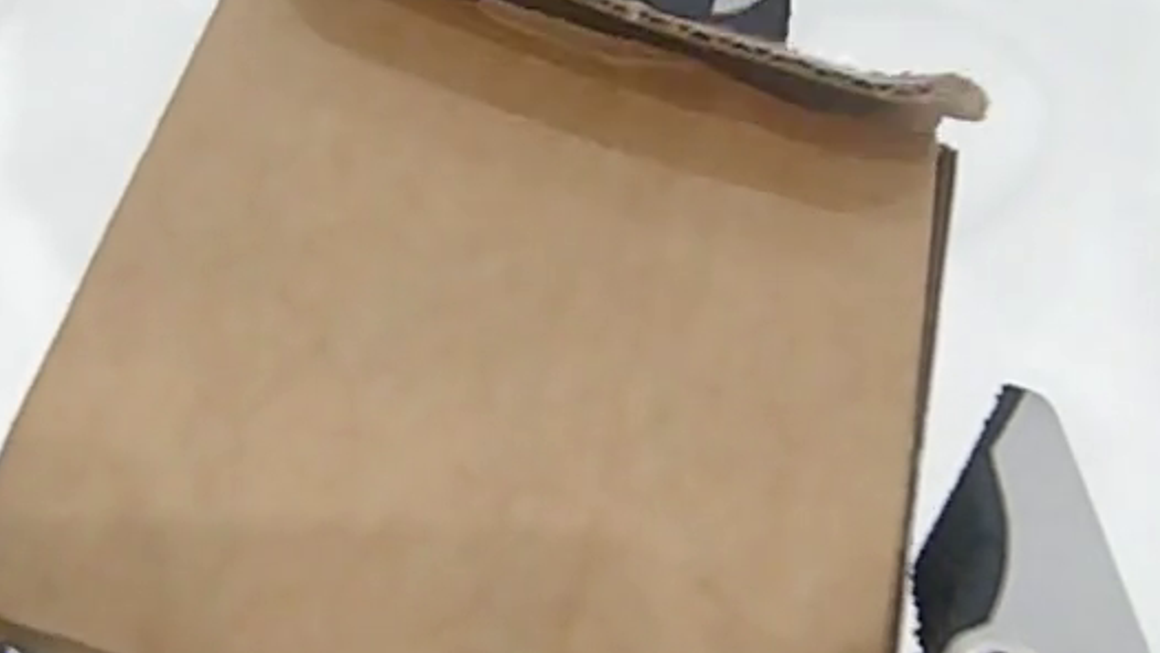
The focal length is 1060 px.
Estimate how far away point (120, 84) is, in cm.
20.2
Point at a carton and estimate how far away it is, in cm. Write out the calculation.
Position in the image: (517, 316)
Endpoints: (96, 252), (908, 537)
Size in pixels = √((908 − 96)² + (537 − 252)²) = 861 px
Physical size ≈ 8.1 cm
Distance from the camera = focal length × physical size / size in pixels = 1060 × 8.1 / 861 = 10.0 cm
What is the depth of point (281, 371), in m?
0.097
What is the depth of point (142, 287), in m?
0.100
